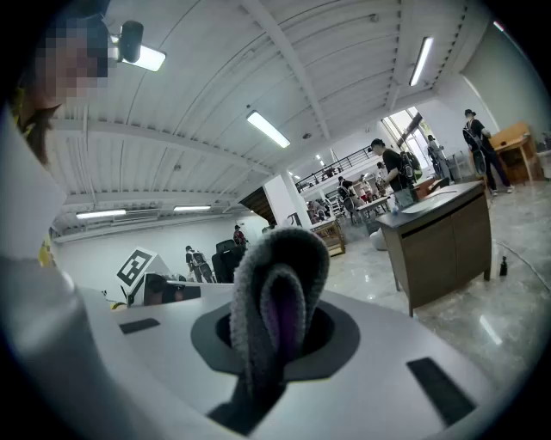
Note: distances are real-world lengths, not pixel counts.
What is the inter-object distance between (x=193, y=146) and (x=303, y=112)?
2128 mm

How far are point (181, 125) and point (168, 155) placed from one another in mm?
693

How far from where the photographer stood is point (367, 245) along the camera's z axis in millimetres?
2518

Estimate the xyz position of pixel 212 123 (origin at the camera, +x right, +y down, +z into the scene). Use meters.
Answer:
(-1.053, -1.549, 1.641)

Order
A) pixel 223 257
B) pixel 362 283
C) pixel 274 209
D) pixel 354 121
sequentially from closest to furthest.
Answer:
pixel 362 283, pixel 223 257, pixel 354 121, pixel 274 209

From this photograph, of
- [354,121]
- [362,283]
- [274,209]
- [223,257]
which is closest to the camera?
[362,283]

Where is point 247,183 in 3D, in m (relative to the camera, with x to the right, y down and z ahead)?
(-1.068, -1.283, 4.294)

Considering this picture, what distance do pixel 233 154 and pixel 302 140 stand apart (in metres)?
1.790

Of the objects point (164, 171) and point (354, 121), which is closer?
point (164, 171)

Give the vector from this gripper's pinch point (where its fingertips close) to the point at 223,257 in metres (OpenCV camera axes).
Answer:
(-0.853, 0.519, 1.787)

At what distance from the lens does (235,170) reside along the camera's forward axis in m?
3.273

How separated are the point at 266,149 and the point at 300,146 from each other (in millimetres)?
1050

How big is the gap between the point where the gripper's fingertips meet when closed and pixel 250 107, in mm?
2441

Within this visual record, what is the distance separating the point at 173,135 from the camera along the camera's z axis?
1448mm

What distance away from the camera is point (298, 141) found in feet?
9.969

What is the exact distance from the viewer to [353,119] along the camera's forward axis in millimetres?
2623

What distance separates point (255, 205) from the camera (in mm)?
5392

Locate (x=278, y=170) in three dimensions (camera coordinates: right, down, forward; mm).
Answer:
(-5, -1532, 3801)

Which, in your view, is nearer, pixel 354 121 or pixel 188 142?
pixel 188 142

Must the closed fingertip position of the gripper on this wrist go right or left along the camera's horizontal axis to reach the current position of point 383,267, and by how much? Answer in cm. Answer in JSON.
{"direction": "right", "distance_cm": 143.4}

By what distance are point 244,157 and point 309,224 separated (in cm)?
247.7

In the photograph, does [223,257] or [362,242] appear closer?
[223,257]

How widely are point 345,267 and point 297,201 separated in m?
2.210

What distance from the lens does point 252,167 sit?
10.344ft

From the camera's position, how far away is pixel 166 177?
2.221m

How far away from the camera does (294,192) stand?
3662 millimetres

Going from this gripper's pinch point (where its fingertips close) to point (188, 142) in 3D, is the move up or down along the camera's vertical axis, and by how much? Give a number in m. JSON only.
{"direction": "up", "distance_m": 1.334}
